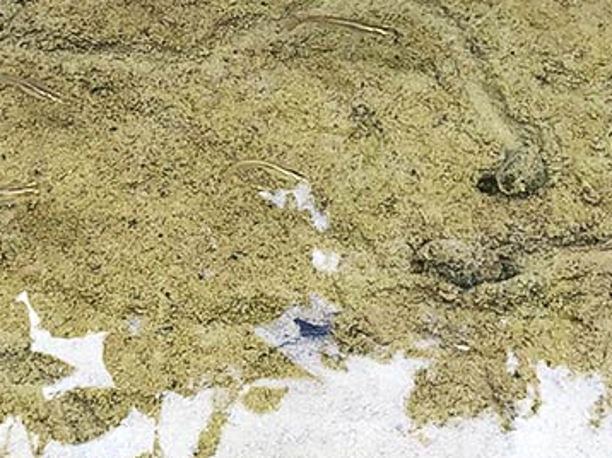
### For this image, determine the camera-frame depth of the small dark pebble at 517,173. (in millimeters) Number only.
881

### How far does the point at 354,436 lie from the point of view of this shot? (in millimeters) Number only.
821

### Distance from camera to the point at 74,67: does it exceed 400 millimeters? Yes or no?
Yes.

